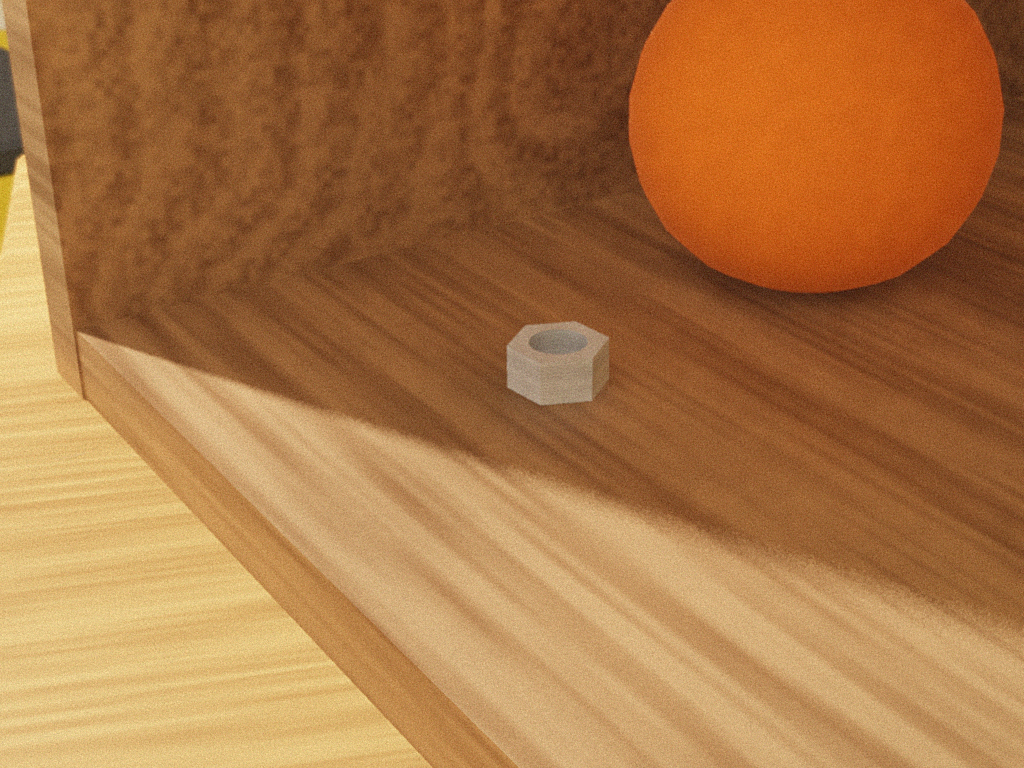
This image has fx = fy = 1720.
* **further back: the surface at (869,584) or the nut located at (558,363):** the nut located at (558,363)
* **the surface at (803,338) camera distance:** 12.8 inches
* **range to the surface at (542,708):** 8.9 inches
